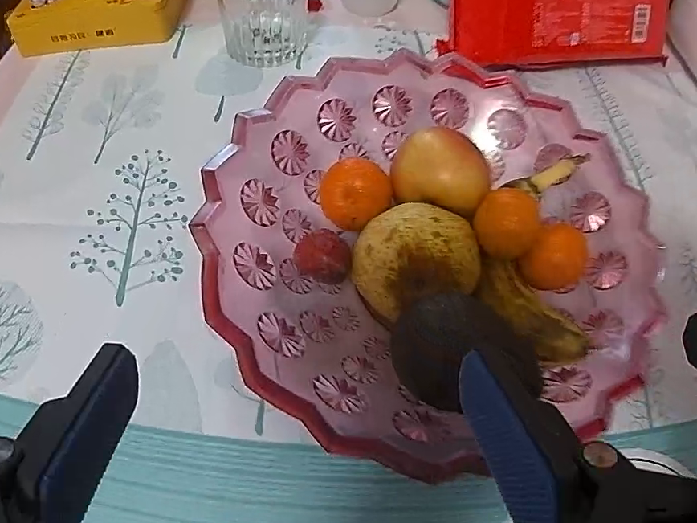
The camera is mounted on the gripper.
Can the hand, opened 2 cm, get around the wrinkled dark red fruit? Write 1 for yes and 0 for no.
0
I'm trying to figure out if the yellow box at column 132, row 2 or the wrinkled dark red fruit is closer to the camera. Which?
the wrinkled dark red fruit
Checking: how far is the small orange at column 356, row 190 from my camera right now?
29 cm
